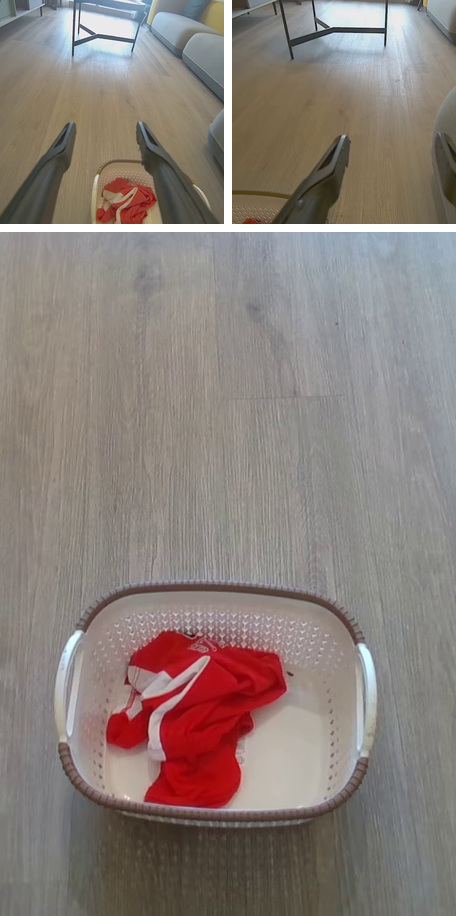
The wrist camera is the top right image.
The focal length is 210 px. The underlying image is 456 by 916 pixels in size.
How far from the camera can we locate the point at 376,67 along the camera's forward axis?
1333 mm

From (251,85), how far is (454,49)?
1397 mm

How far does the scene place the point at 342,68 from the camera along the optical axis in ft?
4.417

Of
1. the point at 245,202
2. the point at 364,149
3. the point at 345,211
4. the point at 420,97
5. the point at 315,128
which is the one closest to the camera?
the point at 245,202

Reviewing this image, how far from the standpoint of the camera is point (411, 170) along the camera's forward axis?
0.675 metres

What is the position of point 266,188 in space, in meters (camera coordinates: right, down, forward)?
(-0.219, 0.221, 0.687)

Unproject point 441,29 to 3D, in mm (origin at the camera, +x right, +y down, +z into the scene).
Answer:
(896, -778, 1869)

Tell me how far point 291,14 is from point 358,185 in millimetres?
2433

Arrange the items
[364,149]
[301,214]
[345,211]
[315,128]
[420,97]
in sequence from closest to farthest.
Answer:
[301,214] < [345,211] < [364,149] < [315,128] < [420,97]

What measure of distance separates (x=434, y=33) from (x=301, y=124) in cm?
160.3

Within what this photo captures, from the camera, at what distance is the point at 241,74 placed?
53.35 inches

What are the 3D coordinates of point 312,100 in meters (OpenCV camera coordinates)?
(-0.146, -0.055, 1.070)

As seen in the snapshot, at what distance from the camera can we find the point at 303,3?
315.7 centimetres

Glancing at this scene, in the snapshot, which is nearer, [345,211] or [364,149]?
[345,211]

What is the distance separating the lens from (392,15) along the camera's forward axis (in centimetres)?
250.6

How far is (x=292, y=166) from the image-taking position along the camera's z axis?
2.455 ft

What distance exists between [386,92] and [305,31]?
4.185ft

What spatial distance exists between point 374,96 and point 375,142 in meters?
0.324

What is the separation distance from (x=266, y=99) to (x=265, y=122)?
0.185 meters

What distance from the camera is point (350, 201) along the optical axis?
618 mm

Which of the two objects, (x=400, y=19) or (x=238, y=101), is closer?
(x=238, y=101)

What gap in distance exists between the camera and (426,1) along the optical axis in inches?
100.22

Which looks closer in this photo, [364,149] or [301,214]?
[301,214]
